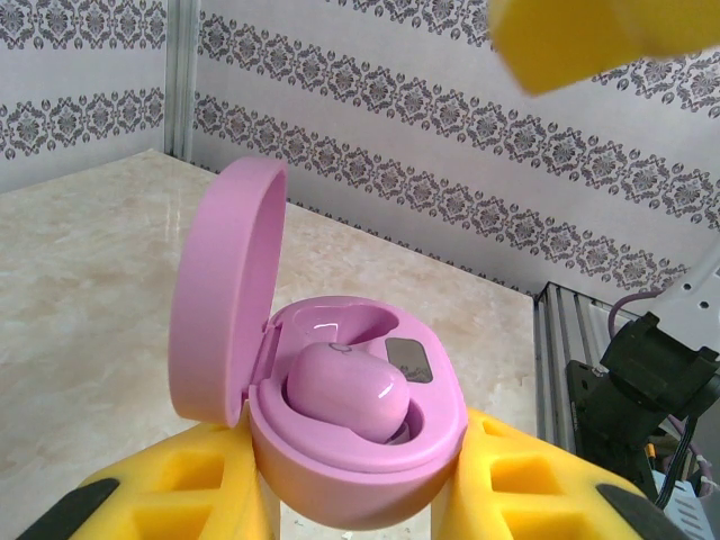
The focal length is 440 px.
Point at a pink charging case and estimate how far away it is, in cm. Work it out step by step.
Position in the image: (231, 227)
Endpoints: (187, 239), (423, 506)
Apparent size = √((423 - 187)² + (506 - 239)²) = 356 px
Real size ≈ 5.7 cm
Distance from the camera = focal length · real size / apparent size = 440 · 5.7 / 356 = 7.0 cm
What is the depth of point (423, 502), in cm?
7.3
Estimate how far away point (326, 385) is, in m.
0.073
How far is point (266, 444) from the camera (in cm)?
7.0
